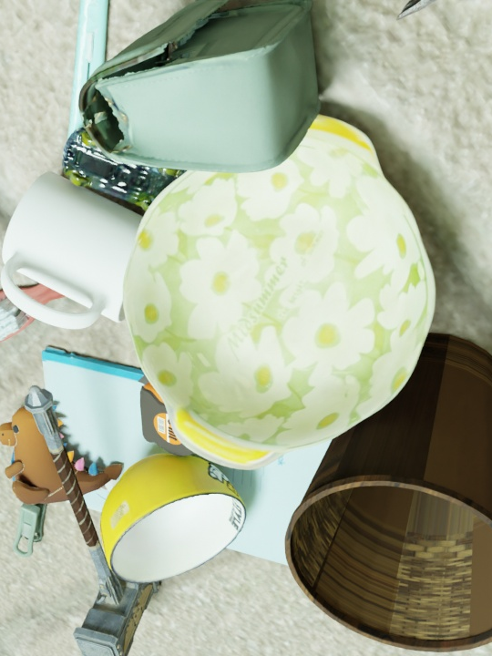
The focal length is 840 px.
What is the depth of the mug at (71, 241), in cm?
57.2
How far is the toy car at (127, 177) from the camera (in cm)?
56.4
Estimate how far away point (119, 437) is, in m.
0.710
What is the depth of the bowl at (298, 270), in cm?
52.9
